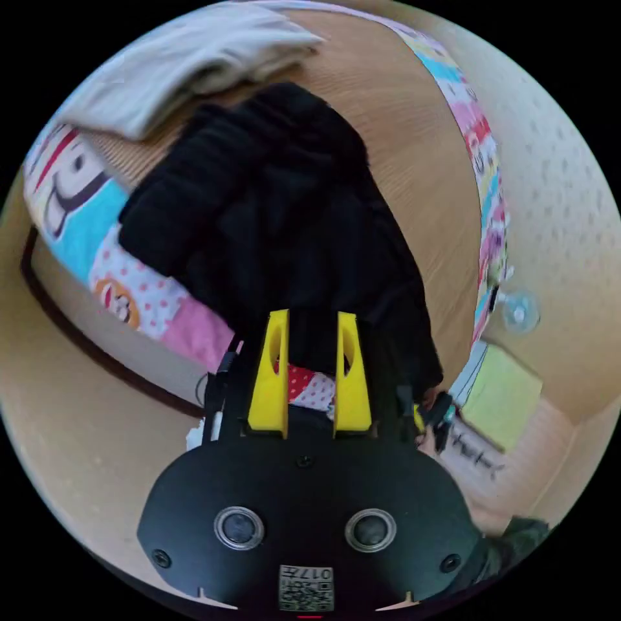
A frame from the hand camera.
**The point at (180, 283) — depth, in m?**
0.223 meters

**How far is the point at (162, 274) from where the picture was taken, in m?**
0.201 meters

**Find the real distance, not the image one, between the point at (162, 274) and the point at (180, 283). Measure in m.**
0.031 meters

